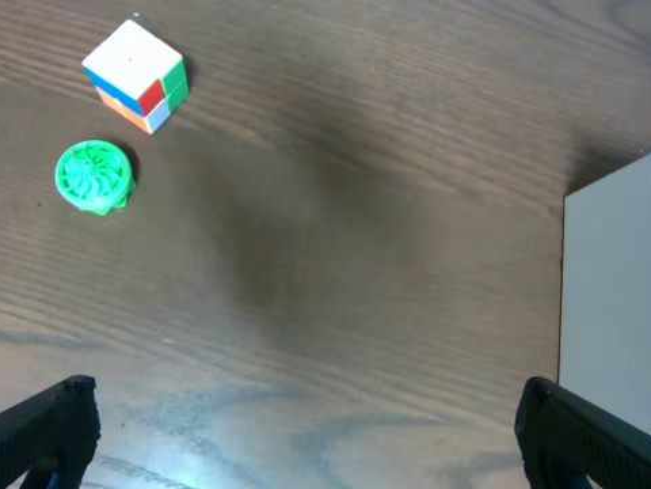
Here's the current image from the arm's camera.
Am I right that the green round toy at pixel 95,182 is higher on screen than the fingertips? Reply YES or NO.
YES
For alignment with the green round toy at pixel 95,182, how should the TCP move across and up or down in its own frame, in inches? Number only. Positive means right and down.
[-5.8, 1.0]
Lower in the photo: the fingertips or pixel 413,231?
the fingertips
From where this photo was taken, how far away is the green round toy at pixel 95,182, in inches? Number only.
12.4
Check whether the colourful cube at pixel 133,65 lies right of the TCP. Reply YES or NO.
NO
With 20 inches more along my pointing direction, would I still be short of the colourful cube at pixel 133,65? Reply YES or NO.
NO
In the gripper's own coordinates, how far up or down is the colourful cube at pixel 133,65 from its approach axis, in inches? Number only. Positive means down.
-2.0
